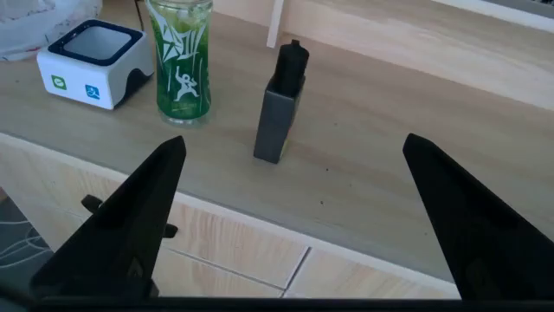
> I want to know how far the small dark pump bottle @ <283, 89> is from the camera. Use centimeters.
29.8 centimeters
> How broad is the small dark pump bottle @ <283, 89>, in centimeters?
3.5 centimeters
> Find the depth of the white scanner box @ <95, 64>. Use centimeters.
34.8 centimeters
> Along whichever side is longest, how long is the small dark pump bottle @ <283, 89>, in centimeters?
14.5 centimeters
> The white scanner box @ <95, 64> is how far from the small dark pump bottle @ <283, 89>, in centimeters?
23.9 centimeters
